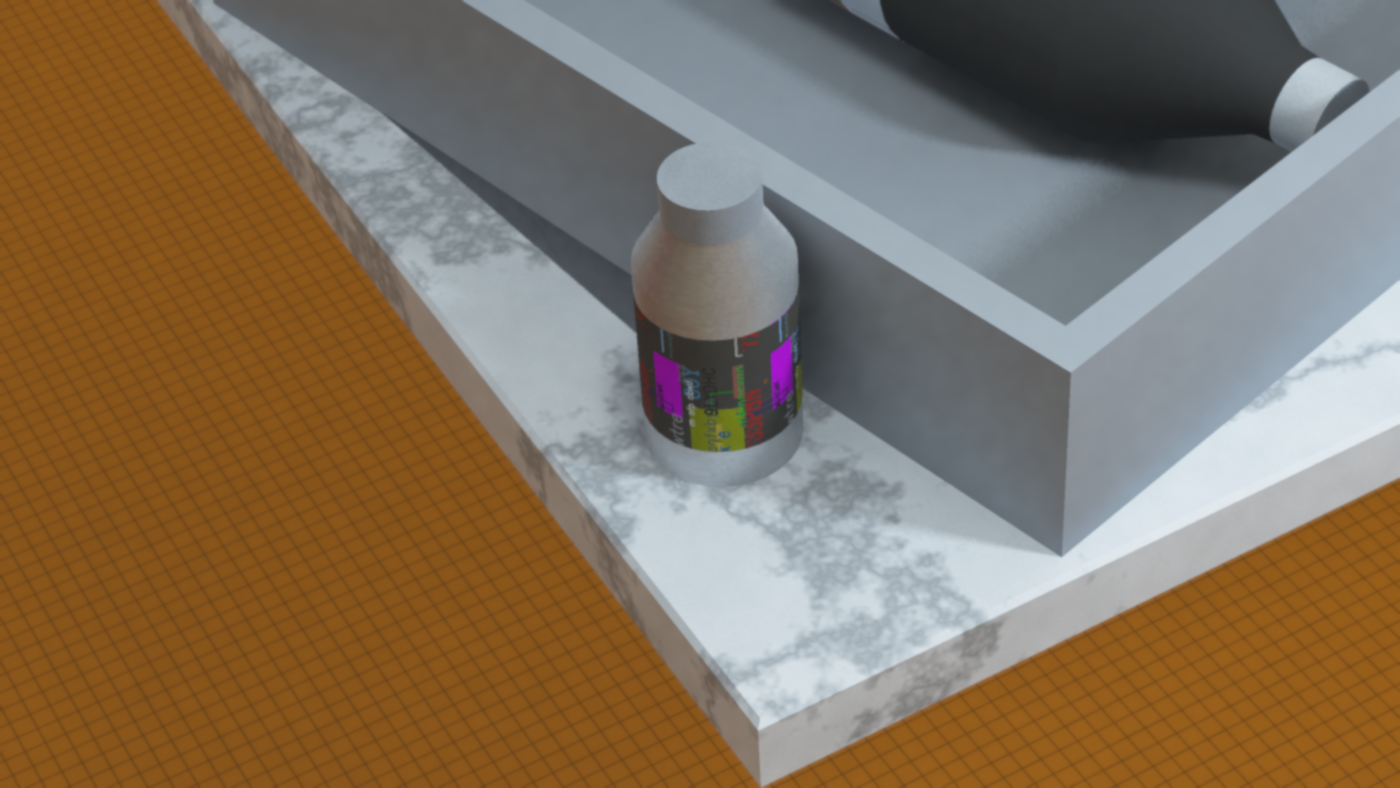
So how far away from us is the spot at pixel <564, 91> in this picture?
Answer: About 992 millimetres from the camera.
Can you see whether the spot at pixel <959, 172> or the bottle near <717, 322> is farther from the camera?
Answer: The spot at pixel <959, 172>.
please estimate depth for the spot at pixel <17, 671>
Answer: About 2020 millimetres from the camera.
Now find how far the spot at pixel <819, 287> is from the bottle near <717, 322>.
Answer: Roughly 51 millimetres in a straight line.
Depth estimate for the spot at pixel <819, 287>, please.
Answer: Roughly 944 millimetres from the viewpoint.
